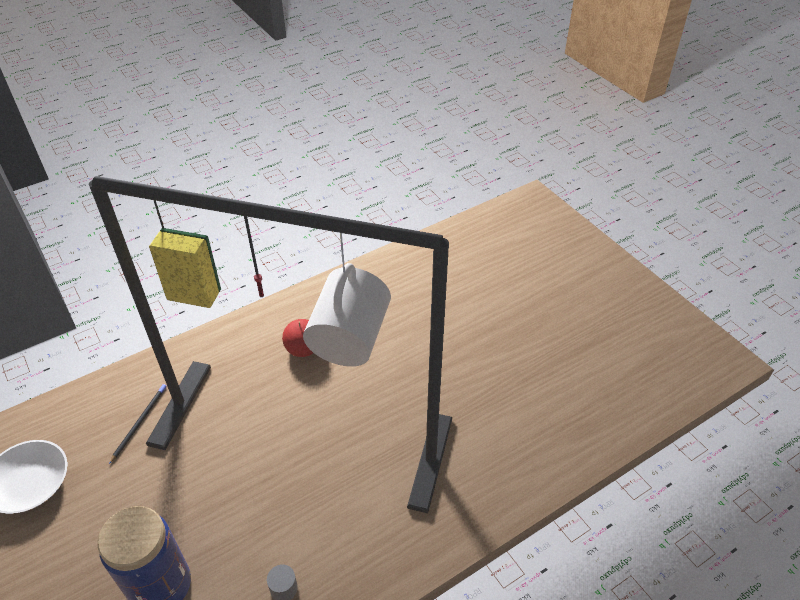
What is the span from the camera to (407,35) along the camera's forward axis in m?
3.429

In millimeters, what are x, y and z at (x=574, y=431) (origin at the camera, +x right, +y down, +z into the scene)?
(264, 199, 1120)

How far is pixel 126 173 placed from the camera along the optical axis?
2.724 metres

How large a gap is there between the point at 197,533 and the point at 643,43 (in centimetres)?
261.1

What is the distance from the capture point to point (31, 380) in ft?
6.813

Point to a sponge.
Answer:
[186,267]

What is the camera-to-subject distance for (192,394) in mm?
1157

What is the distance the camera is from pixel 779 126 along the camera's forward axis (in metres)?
2.910

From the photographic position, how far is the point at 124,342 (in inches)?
85.43

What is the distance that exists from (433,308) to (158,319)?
1.594m

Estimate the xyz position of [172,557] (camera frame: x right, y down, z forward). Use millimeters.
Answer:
(-272, 308, 886)

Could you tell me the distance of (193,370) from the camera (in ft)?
3.899

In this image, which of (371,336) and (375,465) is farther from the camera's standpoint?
(375,465)

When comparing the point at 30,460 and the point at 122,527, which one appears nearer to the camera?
the point at 122,527

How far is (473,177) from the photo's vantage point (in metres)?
2.698

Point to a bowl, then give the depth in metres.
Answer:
[30, 475], 1.069 metres

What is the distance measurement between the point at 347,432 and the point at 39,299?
1342mm

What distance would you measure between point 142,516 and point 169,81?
2667 mm

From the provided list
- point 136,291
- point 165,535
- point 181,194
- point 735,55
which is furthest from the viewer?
point 735,55
